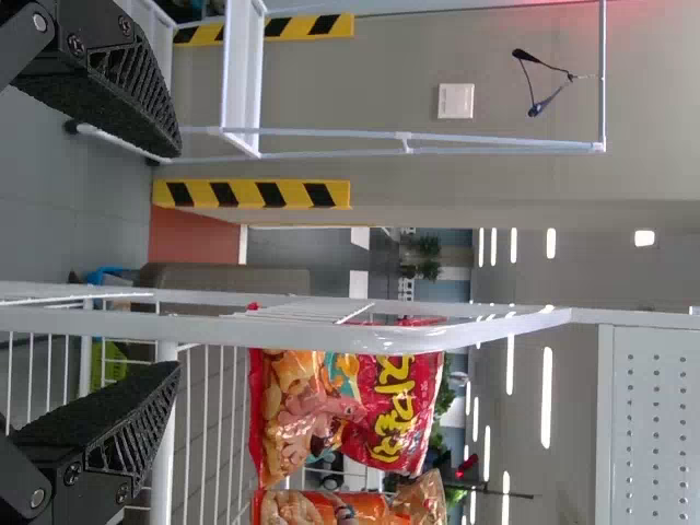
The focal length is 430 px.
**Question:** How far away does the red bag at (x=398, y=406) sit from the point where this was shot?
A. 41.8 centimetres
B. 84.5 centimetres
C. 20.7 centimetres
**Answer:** A.

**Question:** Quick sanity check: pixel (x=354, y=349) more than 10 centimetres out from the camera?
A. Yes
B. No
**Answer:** A.

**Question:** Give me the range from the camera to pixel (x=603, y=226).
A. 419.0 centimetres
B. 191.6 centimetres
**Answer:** B.

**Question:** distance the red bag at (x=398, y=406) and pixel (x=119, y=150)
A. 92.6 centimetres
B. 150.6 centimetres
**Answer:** B.

